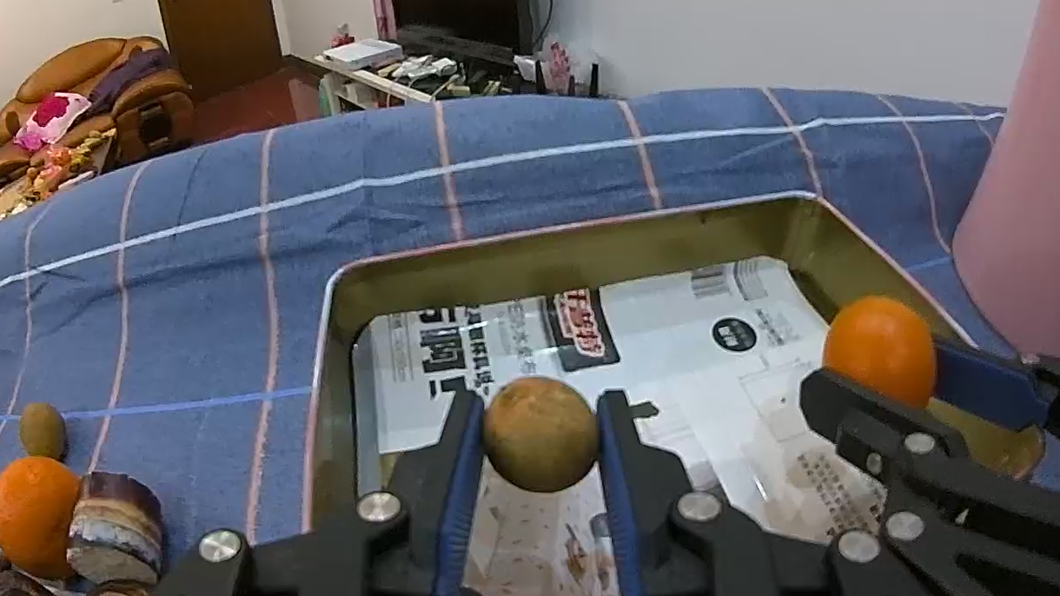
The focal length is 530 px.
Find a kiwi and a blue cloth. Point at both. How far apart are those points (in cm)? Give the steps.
Kiwi: pixel (541, 426), depth ≈ 10.2 cm
Blue cloth: pixel (155, 304), depth ≈ 21.1 cm
Difference in the image plane ≈ 18.8 cm
Depth difference = 21.1 − 10.2 = 10.9 cm
Total distance = √(difference in the image plane² + depth difference²) = √(18.8² + 10.9²) = 21.7 cm
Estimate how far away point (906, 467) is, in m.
0.079
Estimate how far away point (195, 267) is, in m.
0.216
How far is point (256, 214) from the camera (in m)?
0.224
